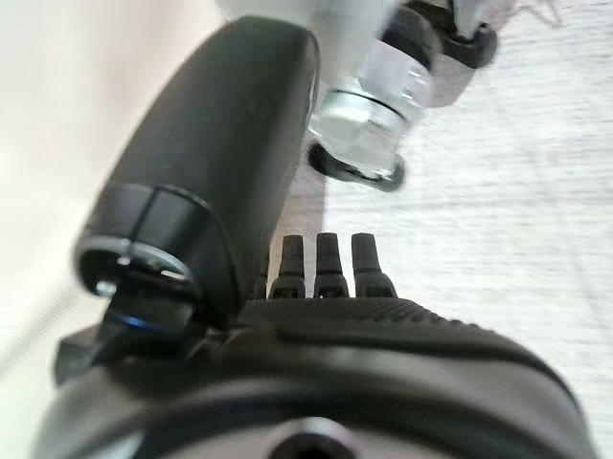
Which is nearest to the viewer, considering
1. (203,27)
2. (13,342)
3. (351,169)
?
(13,342)

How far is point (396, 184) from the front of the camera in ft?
1.740

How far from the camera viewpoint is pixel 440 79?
52.6 centimetres

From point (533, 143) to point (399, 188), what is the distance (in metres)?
0.217

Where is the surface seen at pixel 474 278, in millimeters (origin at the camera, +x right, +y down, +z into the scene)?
(335, 89, 508)

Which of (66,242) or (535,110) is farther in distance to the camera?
(535,110)

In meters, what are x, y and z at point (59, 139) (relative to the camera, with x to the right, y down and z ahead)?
(-0.212, -0.085, 0.276)

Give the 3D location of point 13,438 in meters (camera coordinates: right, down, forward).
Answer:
(-0.248, 0.195, 0.260)

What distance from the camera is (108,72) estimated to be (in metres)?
0.297

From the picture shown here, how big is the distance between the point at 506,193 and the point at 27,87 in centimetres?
66.0

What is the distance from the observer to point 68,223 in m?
0.275

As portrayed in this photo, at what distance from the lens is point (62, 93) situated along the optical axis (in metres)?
0.279

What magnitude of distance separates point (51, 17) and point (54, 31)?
14mm

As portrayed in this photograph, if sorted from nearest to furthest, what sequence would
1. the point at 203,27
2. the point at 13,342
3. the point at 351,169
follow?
1. the point at 13,342
2. the point at 203,27
3. the point at 351,169

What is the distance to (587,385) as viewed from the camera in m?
0.449

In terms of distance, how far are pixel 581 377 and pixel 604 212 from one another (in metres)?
0.266

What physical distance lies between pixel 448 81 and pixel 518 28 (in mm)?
136

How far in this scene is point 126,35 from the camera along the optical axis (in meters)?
0.308

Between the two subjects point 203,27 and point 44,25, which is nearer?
point 44,25

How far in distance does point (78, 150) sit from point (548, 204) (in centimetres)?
66.1

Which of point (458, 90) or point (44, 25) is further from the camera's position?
point (458, 90)

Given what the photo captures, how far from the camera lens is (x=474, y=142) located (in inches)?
19.90

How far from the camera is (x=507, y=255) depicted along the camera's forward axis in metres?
0.491
